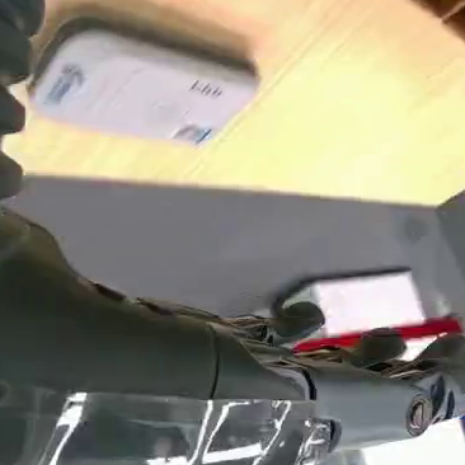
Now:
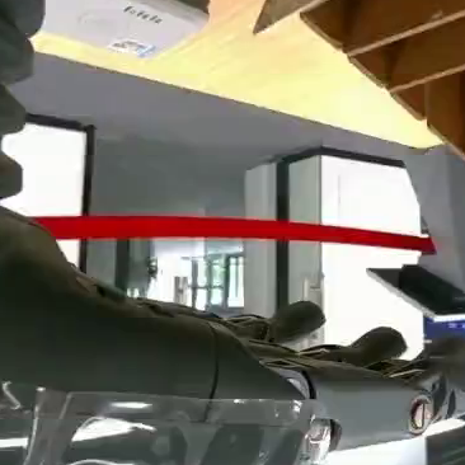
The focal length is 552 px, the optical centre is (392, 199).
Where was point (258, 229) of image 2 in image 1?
hidden
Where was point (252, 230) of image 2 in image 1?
hidden
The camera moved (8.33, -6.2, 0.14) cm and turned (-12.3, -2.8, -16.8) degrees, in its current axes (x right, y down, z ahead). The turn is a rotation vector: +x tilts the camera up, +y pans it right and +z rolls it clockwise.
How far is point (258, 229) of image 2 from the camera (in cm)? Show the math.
Same point in image 1: hidden, so can't triangulate
Depth by eye ≈ 123.1 cm
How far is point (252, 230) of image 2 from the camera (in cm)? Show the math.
Same point in image 1: hidden, so can't triangulate
Depth by eye ≈ 122.5 cm
